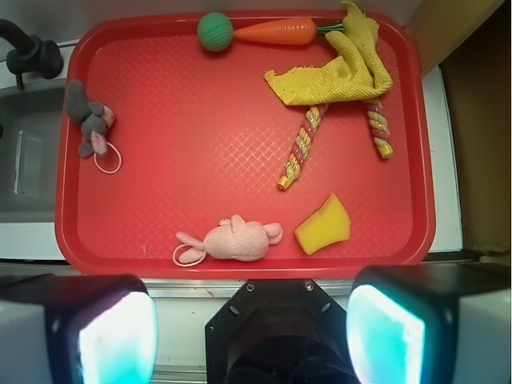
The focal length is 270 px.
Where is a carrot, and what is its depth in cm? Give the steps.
Pixel: (298, 31)
Edges: (235, 31), (327, 31)
Apparent size = 327 - 235 = 92 px
True size ~ 10.8 cm
Distance from the camera = focal length * true size / apparent size = 270 * 10.8 / 92 = 31.7 cm
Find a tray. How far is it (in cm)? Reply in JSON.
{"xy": [203, 134], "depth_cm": 30.9}
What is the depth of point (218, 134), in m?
0.308
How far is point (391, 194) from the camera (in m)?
0.294
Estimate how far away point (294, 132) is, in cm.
30.3
